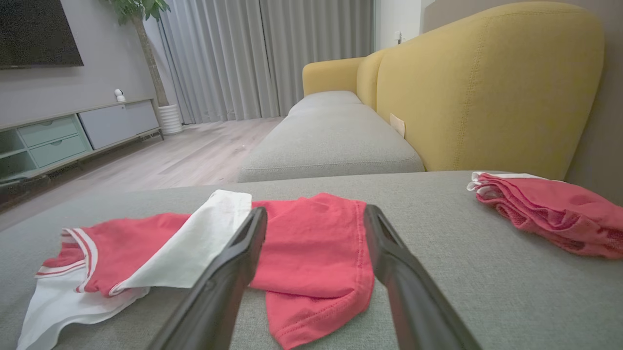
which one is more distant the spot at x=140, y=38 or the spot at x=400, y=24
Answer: Farther: the spot at x=140, y=38
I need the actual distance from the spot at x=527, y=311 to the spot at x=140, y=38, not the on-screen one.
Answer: Estimated: 154.6 inches.
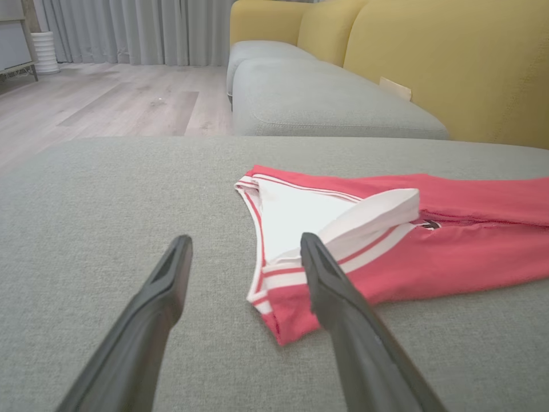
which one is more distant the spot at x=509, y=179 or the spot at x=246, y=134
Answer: Farther: the spot at x=246, y=134
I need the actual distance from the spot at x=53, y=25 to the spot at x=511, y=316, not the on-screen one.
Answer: Estimated: 174.4 inches.
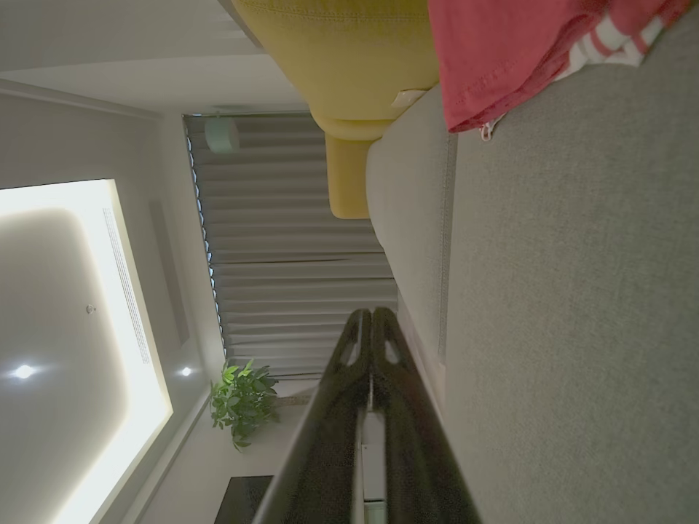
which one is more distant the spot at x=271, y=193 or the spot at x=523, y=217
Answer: Farther: the spot at x=271, y=193
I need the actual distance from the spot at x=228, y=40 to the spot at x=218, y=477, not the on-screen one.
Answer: Estimated: 124.7 inches.
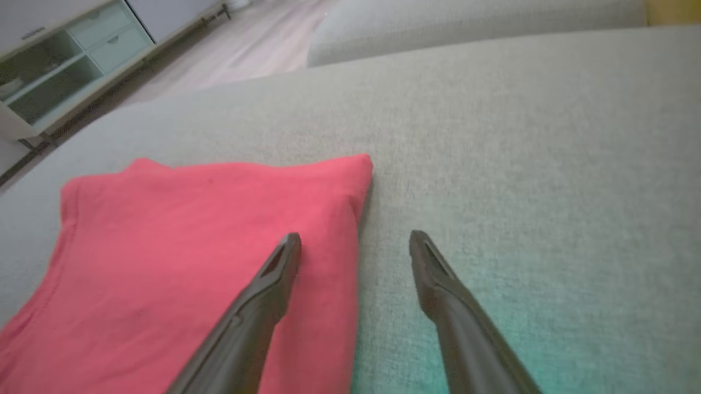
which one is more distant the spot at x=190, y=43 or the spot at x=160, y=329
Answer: Farther: the spot at x=190, y=43
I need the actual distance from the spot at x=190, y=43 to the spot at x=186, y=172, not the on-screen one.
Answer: Estimated: 116.2 inches.
